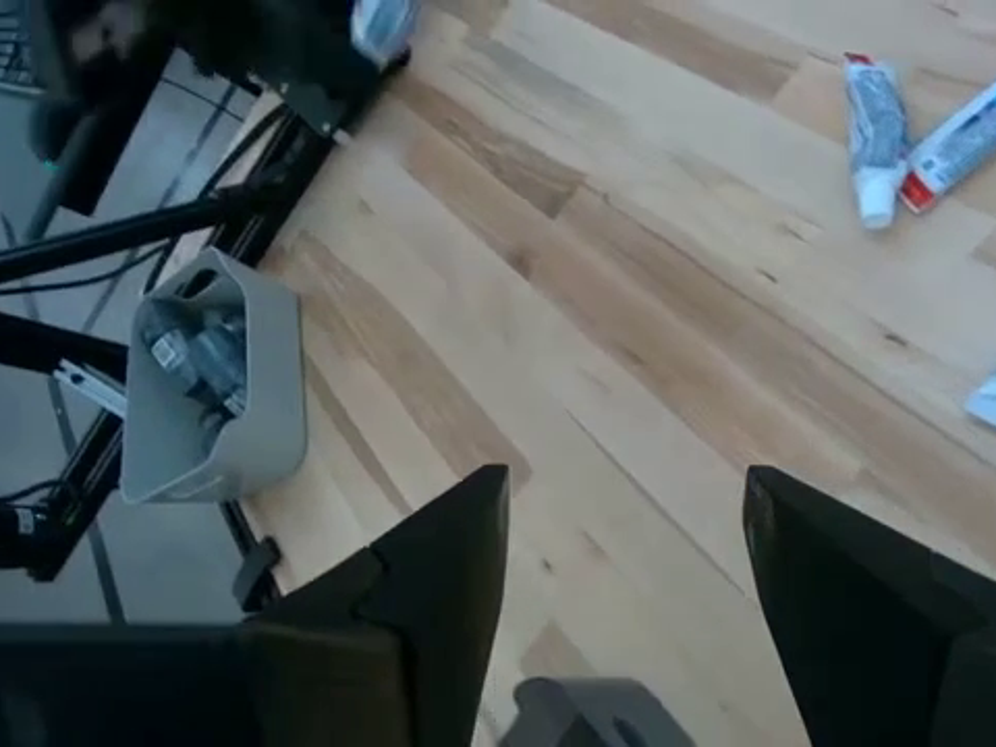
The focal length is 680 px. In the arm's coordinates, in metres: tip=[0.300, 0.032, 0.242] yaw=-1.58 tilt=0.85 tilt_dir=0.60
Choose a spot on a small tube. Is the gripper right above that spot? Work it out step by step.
Small tube: pixel (878, 121)
Where the gripper would land: (884, 556)
Gap right in the picture ≈ 0.029 m
Gap up in the picture ≈ 0.216 m
Picture right, in the arm's axes = (cos(yaw), sin(yaw)) = (cos(-1.58), sin(-1.58)) = (-0.009, -1.000)
Picture up, in the arm's axes = (-sin(yaw), cos(yaw)) = (1.000, -0.009)
Move = gap right * picture right + gap up * picture up = 0.029 * (-0.009, -1.000) + 0.216 * (1.000, -0.009) = (0.216, -0.031) m
Goal = tip + move = (0.300, 0.032) + (0.216, -0.031) = (0.516, 0.001) m
Distance to move = sqrt(0.216^2 + (-0.031)^2) = 0.218 m
Lined up (within 0.02 m)? 0.218 >= 0.02, so no
